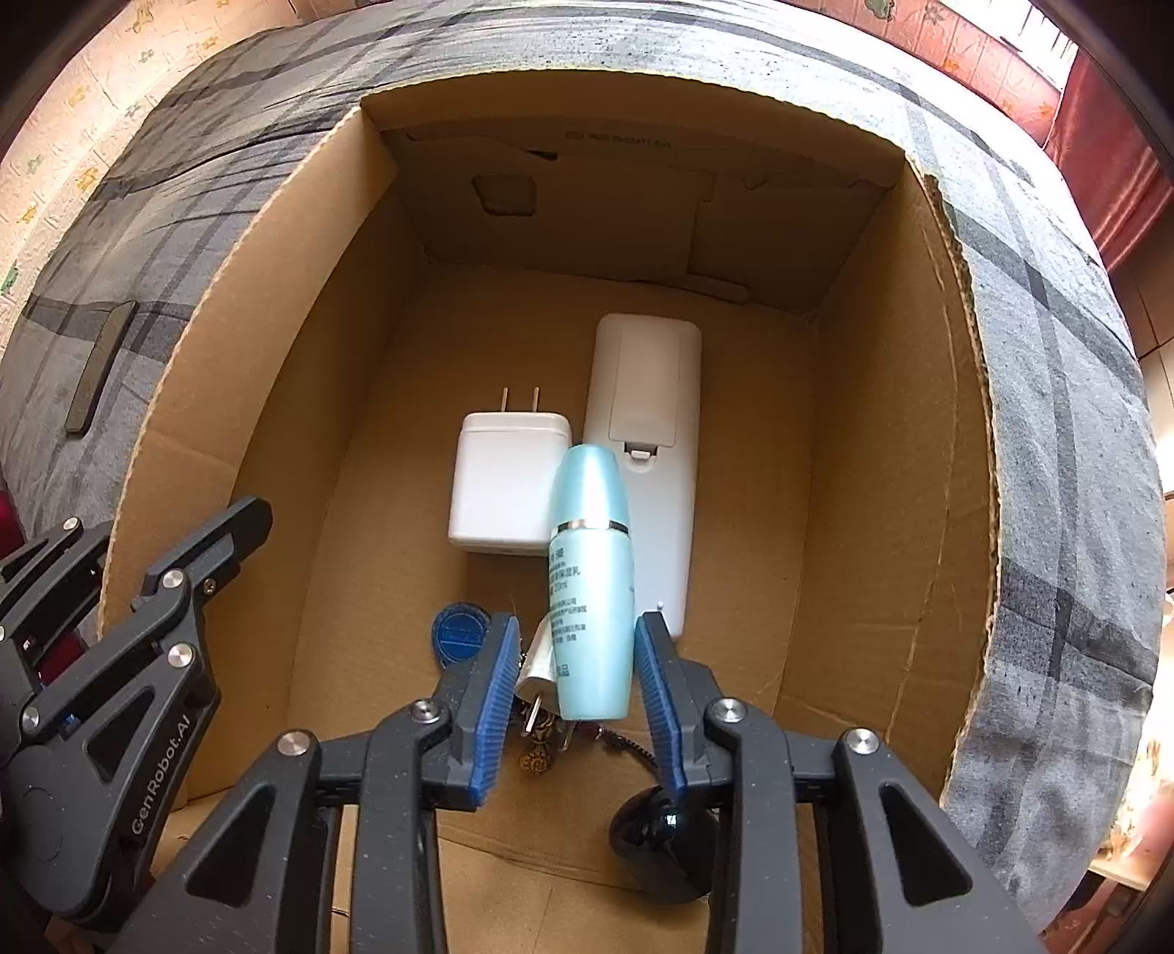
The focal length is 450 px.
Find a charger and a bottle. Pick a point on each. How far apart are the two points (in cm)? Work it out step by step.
Charger: pixel (506, 484), depth ≈ 15.8 cm
Bottle: pixel (591, 586), depth ≈ 12.1 cm
Difference in the image plane ≈ 4.1 cm
Depth difference = 15.8 - 12.1 = 3.7 cm
Straight-line distance = √(difference in the image plane² + depth difference²) = √(4.1² + 3.7²) = 5.5 cm
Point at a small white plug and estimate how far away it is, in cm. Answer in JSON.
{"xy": [536, 660], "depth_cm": 13.5}
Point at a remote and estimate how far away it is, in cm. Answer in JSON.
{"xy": [649, 440], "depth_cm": 16.5}
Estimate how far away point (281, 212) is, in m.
0.105
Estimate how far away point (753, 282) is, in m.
0.184
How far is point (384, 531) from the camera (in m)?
0.185
